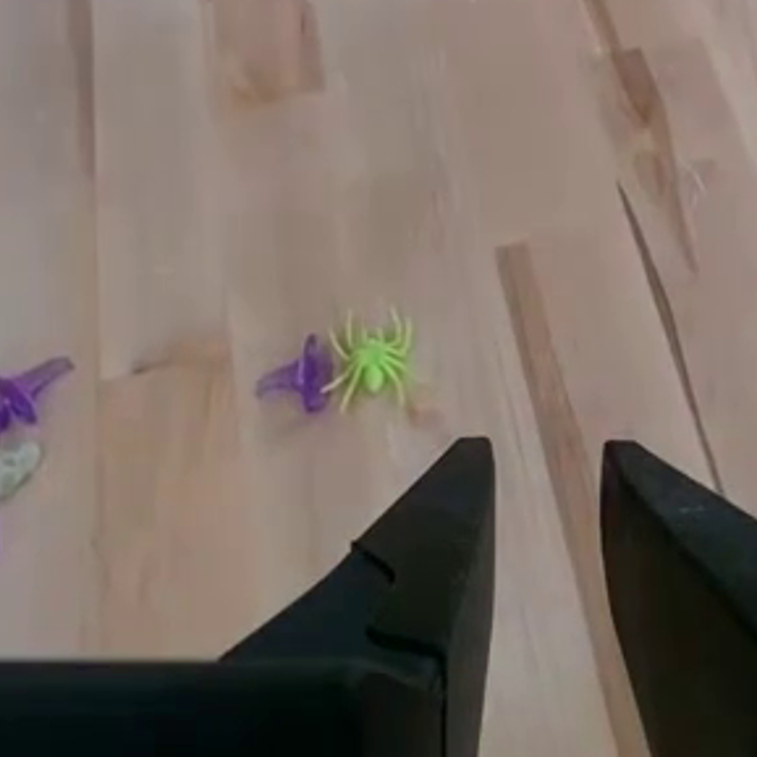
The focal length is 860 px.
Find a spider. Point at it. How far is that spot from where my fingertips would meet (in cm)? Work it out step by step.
Where the fingertips would meet: at (566, 487), depth ≈ 10.9 cm
Spider: at (375, 349), depth ≈ 26.0 cm
Forward = object depth − fingertip depth = 26.0 − 10.9 = 15.1 cm
Right of the fingertips ≈ -4.3 cm
Down from the fingertips ≈ -1.6 cm
Straight-line distance = √(forward² + right² + down²) = √(15.1² + (-4.3)² + (-1.6)²) = 15.8 cm
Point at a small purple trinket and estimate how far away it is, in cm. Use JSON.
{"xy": [299, 375], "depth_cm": 25.9}
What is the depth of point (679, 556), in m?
0.08
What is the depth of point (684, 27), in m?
0.29
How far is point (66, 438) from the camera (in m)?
0.26
